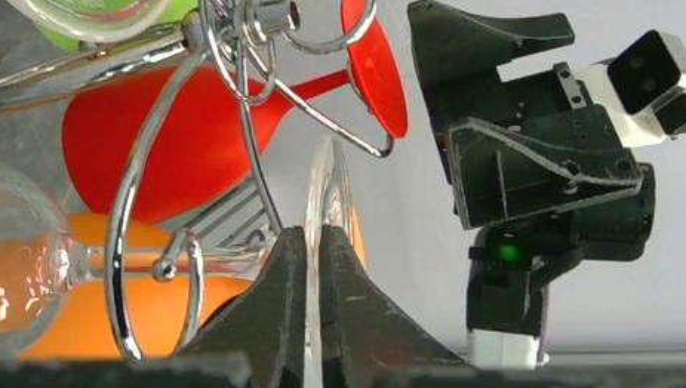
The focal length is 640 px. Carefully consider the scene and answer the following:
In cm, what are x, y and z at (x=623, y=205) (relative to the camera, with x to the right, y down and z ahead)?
(18.8, 0.7, 43.5)

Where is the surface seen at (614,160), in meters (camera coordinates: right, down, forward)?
(0.148, -0.019, 0.353)

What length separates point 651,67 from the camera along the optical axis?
0.385 meters

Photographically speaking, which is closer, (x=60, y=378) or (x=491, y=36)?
(x=60, y=378)

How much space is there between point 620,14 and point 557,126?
0.406 meters

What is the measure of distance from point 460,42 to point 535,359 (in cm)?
27.4

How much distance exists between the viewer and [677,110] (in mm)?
380

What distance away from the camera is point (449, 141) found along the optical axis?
31.2 cm

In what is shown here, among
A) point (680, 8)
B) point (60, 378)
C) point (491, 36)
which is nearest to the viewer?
point (60, 378)

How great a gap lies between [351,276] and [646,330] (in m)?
0.812

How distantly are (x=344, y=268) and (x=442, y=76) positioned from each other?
307 millimetres

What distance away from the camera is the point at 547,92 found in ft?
1.331

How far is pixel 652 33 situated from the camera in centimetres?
38.7

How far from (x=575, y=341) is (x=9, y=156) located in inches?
27.44

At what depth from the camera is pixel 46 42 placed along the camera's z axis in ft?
1.820

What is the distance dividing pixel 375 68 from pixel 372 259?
0.612 metres

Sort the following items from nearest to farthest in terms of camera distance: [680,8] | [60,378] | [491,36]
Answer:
1. [60,378]
2. [491,36]
3. [680,8]

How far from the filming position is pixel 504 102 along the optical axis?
0.399 m

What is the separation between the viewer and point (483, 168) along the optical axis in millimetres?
337

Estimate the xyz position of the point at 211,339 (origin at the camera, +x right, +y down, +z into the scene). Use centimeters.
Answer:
(-1.7, 1.9, 8.4)

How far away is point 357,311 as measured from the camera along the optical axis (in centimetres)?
9.3
